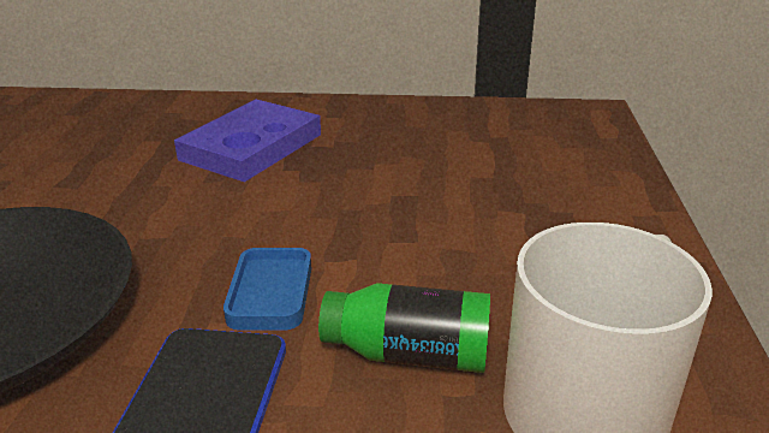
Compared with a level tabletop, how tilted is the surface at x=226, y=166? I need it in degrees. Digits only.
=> 90
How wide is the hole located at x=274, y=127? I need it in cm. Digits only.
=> 2
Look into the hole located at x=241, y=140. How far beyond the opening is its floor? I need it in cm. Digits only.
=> 1
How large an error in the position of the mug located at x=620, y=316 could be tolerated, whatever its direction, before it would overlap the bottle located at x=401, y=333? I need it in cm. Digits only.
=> 1
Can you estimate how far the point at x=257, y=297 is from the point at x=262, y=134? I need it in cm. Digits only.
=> 22
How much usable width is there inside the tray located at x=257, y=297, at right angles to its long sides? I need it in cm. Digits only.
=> 4
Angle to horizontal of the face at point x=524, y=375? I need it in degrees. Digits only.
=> 90
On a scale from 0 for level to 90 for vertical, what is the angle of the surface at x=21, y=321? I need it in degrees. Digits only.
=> 0
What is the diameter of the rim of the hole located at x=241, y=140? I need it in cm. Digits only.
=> 3
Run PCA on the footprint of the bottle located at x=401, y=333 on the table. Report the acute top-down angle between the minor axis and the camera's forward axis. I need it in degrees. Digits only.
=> 10
